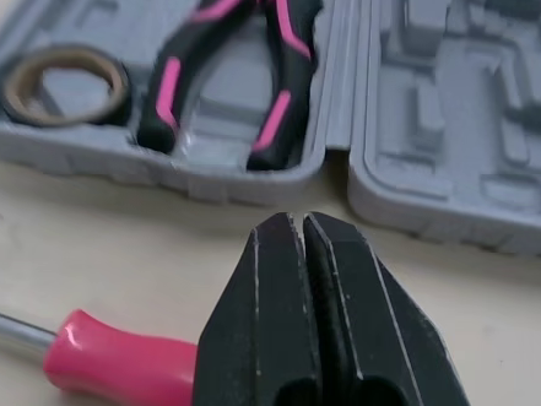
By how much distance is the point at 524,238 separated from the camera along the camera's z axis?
144 mm

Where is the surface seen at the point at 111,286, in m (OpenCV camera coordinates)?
(-0.045, 0.024, 0.136)

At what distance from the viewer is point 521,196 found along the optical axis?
15.9 cm

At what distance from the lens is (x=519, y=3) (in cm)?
21.9

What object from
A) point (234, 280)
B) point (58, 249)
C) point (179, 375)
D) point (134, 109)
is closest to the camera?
point (234, 280)

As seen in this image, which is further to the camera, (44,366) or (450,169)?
(450,169)

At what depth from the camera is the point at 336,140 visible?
152mm

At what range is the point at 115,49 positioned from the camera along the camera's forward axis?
18.4 centimetres

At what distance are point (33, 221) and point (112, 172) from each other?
0.028 metres

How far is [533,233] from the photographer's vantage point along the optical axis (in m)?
0.143

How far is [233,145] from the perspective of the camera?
0.534 feet

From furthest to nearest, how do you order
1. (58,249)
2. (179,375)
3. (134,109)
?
(134,109) → (58,249) → (179,375)

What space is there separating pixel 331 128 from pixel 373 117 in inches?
0.70

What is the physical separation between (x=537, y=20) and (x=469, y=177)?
0.366ft

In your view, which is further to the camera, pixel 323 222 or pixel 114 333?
pixel 114 333

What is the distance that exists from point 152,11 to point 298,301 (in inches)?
6.81

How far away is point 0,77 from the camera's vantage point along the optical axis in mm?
170

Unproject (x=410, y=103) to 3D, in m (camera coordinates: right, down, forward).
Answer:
(0.051, -0.036, 0.179)

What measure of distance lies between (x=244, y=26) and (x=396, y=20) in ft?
0.204

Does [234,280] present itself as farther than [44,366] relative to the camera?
No

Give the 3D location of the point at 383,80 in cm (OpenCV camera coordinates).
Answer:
(4.3, -4.7, 18.6)

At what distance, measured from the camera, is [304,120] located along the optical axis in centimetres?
16.9
